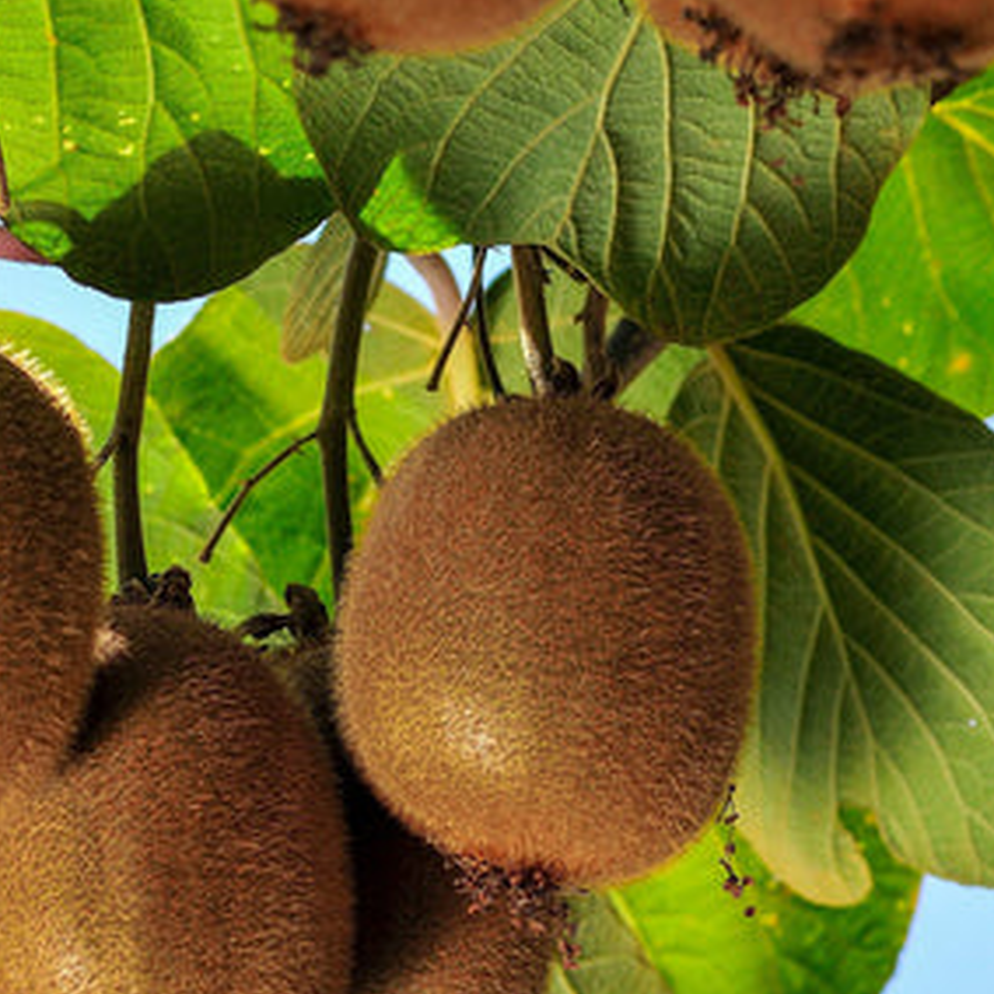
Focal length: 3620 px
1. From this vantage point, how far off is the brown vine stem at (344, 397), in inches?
20.2 inches.
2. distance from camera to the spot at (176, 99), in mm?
491 millimetres.
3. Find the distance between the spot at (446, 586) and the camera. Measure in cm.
41.9 centimetres.
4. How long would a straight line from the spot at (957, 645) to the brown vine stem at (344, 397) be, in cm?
10.2 centimetres.
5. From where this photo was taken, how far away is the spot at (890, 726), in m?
0.546 metres.
